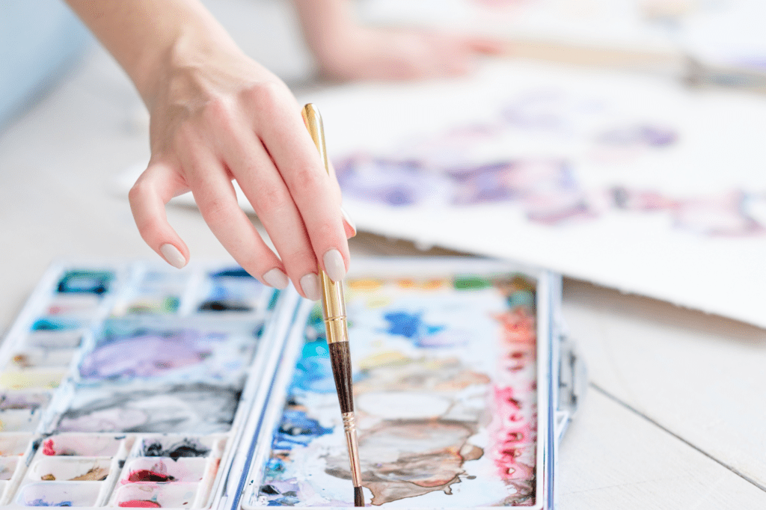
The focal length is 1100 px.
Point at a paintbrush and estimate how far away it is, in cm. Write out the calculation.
Pixel: (338, 326)
Edge pixels: (310, 105), (359, 504)
Size in the image = √((359 - 310)² + (504 - 105)²) = 402 px
Real size ≈ 16.5 cm
Depth = focal length · real size / size in the image = 1100 · 16.5 / 402 = 45.1 cm
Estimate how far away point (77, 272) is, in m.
0.607
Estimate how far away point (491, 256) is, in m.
0.603
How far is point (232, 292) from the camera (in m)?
0.597
